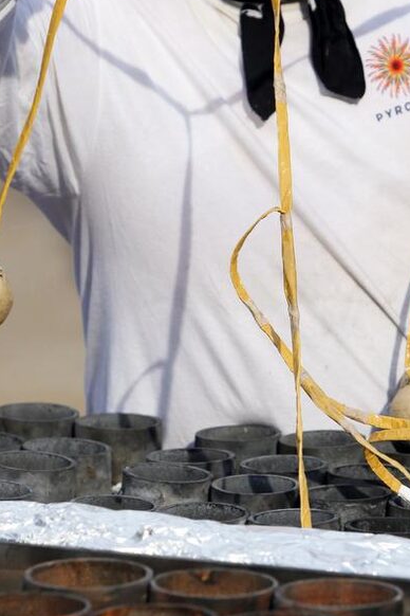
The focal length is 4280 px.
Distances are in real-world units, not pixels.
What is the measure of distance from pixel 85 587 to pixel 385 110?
9.37ft

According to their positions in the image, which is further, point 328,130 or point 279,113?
point 328,130

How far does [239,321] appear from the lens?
23.7ft

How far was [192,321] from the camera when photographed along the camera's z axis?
7271mm

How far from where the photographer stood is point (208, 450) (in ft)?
19.6

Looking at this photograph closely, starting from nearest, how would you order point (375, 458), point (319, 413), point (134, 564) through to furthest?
point (134, 564)
point (375, 458)
point (319, 413)

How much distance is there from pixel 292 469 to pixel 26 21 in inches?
60.8

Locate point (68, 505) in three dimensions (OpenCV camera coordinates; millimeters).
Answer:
(-162, 233, 5072)

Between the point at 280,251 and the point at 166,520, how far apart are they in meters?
2.22

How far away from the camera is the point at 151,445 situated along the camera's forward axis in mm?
6262

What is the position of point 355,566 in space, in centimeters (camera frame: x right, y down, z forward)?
(16, 28, 464)

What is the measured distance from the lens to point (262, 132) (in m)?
7.20

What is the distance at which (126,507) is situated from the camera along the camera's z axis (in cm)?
528

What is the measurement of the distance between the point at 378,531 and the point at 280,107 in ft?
2.16

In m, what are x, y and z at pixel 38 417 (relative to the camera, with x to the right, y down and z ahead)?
(-0.25, 0.16, 6.35)

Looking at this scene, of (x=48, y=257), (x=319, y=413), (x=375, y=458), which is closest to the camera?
(x=375, y=458)

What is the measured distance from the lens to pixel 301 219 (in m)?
7.19

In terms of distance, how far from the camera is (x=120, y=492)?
18.3 feet

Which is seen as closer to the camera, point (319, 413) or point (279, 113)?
point (279, 113)

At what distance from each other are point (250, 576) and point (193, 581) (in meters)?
0.07

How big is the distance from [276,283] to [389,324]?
0.73 feet

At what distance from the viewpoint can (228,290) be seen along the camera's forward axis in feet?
23.6

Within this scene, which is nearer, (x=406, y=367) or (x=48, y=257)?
(x=406, y=367)
